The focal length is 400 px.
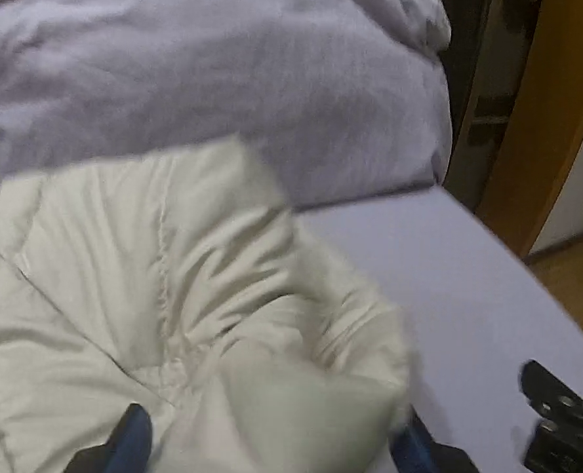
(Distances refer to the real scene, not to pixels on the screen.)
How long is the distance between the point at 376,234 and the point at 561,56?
1.12 m

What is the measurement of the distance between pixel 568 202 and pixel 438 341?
1.35 meters

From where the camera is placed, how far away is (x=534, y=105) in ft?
3.82

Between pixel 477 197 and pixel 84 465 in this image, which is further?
pixel 477 197

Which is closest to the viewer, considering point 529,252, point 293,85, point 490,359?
point 490,359

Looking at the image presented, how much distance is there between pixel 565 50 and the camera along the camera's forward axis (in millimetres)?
971

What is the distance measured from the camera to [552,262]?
4.797ft

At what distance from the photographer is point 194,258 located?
0.15 m

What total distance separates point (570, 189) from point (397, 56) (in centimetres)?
115.8

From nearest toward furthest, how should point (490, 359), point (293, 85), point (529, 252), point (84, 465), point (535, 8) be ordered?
point (84, 465), point (490, 359), point (293, 85), point (535, 8), point (529, 252)

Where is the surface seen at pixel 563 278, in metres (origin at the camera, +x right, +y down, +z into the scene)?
(1.117, 0.120, 1.391)

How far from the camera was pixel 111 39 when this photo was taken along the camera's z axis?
0.31m

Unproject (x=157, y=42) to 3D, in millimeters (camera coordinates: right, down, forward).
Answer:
(-117, -183, 327)

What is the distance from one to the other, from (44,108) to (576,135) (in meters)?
1.37

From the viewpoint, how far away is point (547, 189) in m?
1.21

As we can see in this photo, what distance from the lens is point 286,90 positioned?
39.0 cm

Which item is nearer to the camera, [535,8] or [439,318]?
[439,318]

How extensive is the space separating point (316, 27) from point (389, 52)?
113 mm

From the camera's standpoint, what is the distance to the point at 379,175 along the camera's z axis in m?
0.48

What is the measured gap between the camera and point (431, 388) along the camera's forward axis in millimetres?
285

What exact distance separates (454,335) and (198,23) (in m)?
0.36

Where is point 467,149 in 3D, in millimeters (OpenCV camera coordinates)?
(600, -319, 1285)

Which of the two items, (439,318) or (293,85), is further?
(293,85)
